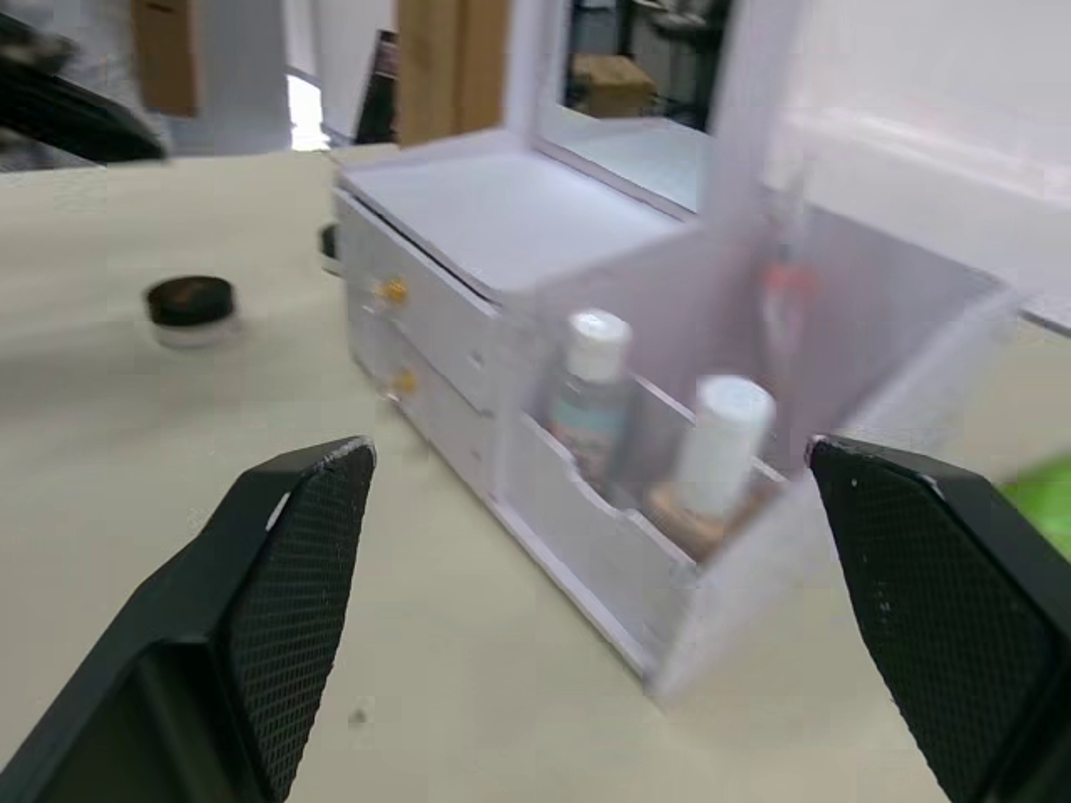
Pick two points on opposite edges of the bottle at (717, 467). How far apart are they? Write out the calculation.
Physical size ≈ 6.4 cm
Opposite edges: (681, 548), (756, 384)
Apparent size = √((756 − 681)² + (548 − 384)²) = 180 px
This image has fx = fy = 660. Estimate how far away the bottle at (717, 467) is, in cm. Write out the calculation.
Distance from the camera = focal length × physical size / apparent size = 660 × 6.4 / 180 = 23.5 cm
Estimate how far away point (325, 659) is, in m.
0.078
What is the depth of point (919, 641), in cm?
7.5
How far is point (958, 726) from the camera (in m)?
0.069
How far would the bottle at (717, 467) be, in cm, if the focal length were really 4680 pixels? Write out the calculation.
Distance from the camera = focal length × physical size / apparent size = 4680 × 6.4 / 180 = 166.4 cm
